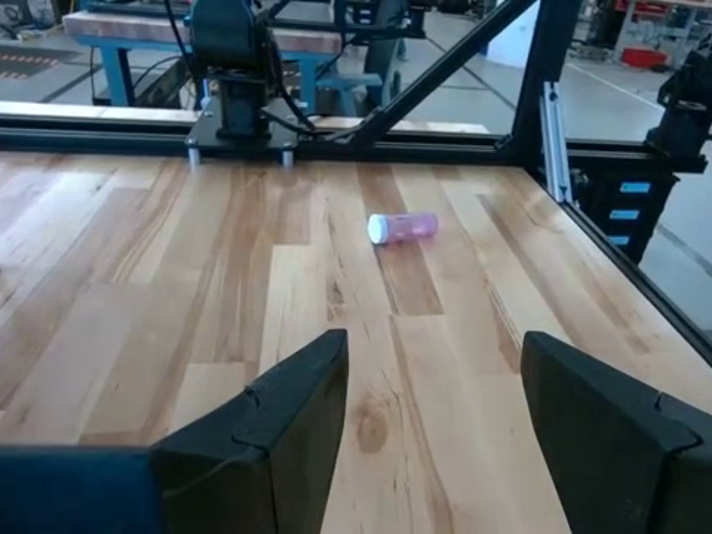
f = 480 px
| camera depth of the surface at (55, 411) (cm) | 27.5 |
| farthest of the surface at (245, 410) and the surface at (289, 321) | surface at (289, 321) |
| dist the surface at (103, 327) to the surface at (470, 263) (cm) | 28.8 |
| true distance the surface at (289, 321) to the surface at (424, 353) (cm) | 9.8 |
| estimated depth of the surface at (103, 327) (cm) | 33.5 |
